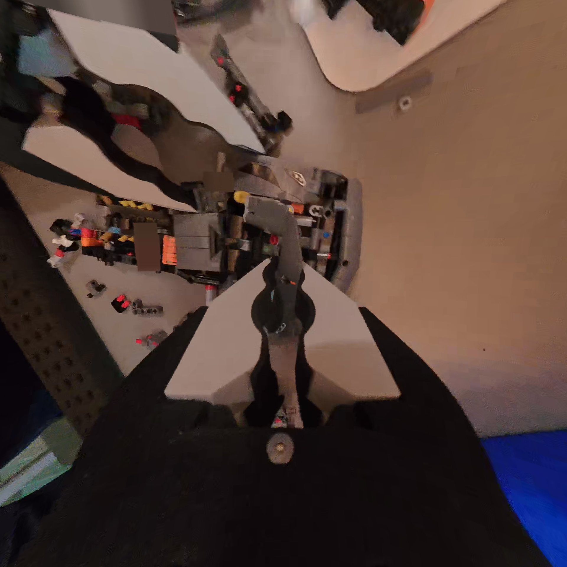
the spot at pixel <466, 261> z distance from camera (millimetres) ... 178
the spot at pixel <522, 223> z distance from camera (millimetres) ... 165
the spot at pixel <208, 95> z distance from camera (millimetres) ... 118
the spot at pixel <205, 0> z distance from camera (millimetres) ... 165
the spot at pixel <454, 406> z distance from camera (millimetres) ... 61
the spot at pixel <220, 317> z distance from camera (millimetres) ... 89
